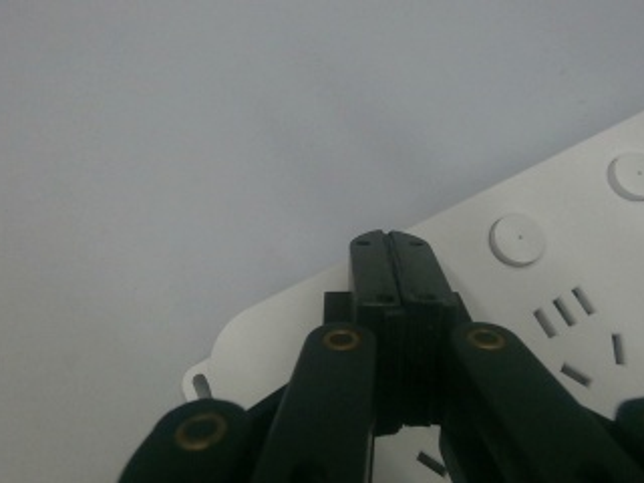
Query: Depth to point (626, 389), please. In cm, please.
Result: 10.4
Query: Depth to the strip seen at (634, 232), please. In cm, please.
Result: 11.7
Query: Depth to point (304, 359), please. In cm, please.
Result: 6.5
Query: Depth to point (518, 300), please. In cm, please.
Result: 11.1
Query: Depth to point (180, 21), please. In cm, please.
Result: 17.7
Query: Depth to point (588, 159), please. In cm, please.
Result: 12.4
